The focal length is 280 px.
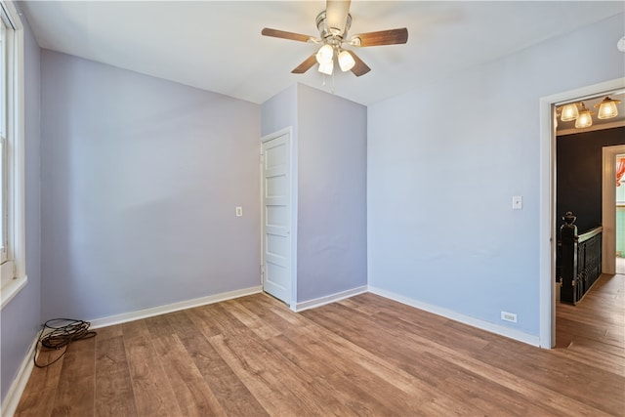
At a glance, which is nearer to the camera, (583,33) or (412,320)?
(583,33)

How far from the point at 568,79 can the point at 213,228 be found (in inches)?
148

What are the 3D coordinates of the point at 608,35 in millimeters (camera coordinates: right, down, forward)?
(2198, -1282, 2068)

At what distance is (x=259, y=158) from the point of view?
152 inches

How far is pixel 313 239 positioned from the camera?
337 centimetres

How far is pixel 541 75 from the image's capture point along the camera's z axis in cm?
238

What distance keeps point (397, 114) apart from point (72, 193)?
3.62 meters

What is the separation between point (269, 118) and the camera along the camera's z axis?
3703mm

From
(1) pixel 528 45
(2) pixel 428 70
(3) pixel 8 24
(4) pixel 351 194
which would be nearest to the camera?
(3) pixel 8 24

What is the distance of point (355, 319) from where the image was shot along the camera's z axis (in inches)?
118

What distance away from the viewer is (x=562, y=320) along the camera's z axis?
2.87 metres

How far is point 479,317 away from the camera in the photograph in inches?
110

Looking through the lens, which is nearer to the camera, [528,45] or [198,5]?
[198,5]

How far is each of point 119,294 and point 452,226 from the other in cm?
357

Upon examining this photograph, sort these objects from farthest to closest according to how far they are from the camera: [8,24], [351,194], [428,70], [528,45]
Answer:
1. [351,194]
2. [428,70]
3. [528,45]
4. [8,24]

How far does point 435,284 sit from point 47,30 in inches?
169

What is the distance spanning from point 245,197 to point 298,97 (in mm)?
1458

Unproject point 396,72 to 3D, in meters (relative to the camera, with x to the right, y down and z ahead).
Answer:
(0.89, -1.42, 2.92)

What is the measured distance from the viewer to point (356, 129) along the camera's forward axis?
3826 mm

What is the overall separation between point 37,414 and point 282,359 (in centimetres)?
149

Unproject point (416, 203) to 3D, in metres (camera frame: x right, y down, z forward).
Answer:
(1.25, -0.06, 3.35)

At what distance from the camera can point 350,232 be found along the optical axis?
3.76m

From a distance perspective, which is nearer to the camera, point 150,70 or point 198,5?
point 198,5
